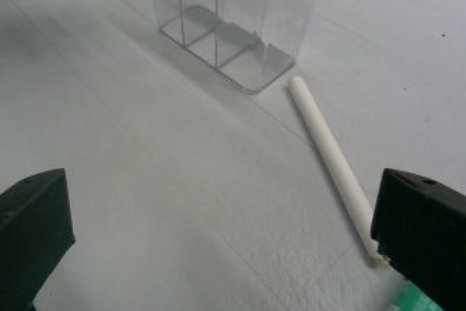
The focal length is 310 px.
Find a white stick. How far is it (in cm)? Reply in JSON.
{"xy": [353, 195], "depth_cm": 18.6}
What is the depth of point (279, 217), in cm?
19.0
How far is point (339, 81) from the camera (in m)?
0.25
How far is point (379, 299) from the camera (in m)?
0.16
